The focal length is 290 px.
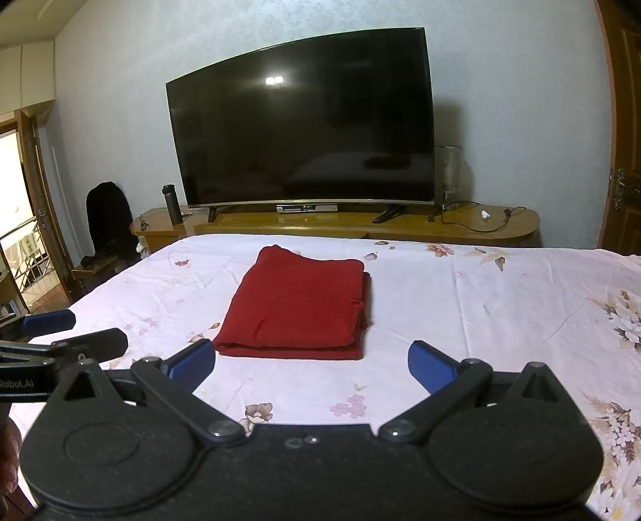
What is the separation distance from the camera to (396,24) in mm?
933

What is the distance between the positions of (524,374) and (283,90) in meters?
1.213

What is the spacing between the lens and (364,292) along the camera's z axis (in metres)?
0.553

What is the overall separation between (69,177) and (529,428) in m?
3.346

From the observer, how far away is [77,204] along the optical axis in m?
2.217

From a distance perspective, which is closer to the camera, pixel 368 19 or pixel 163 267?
pixel 163 267

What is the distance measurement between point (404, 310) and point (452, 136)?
100.7 centimetres

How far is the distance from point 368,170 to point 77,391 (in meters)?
1.139

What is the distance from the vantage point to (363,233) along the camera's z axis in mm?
1044

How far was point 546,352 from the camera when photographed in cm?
33.6

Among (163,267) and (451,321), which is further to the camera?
(163,267)

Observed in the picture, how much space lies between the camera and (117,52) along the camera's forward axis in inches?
52.14

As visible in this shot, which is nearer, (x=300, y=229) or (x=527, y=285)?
(x=527, y=285)

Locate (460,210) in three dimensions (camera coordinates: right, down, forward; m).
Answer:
(0.618, -0.251, 1.124)

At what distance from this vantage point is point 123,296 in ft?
2.053

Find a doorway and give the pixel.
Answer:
(20,240)

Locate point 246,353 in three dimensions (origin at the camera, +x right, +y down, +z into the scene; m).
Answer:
(-0.105, 0.132, 0.447)

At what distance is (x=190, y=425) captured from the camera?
2.18 inches
